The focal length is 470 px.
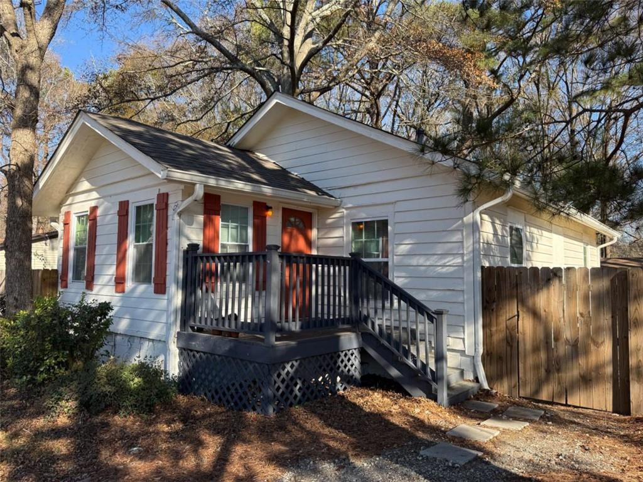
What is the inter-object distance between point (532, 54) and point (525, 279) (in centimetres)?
319

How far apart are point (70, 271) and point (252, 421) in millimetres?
5968

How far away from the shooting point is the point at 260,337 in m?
6.52

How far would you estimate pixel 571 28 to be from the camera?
5.76m

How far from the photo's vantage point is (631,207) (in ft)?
17.2

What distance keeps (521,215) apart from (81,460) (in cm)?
782

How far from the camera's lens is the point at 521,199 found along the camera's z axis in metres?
8.02

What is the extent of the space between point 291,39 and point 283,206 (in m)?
7.62

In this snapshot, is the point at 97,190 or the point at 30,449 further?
the point at 97,190

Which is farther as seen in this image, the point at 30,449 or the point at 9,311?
the point at 9,311

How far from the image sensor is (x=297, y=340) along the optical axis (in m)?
5.81

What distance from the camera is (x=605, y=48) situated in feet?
19.2

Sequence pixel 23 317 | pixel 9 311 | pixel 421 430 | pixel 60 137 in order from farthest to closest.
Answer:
1. pixel 60 137
2. pixel 9 311
3. pixel 23 317
4. pixel 421 430

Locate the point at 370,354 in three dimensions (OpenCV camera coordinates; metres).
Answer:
(0.69, 1.61, 6.62)

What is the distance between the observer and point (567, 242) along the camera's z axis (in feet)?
39.9

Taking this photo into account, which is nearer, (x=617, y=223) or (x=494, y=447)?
(x=494, y=447)

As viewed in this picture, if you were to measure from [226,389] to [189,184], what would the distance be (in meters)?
2.81

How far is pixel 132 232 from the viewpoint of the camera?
7.63 m

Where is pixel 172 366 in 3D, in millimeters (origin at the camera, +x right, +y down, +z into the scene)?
(-2078, 1753, 6535)

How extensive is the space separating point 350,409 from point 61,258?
23.5 ft

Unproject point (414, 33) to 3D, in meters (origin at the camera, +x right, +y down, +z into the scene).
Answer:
(2.64, -5.86, 13.20)

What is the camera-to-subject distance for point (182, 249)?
6.61m

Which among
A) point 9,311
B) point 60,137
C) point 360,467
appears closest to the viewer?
point 360,467
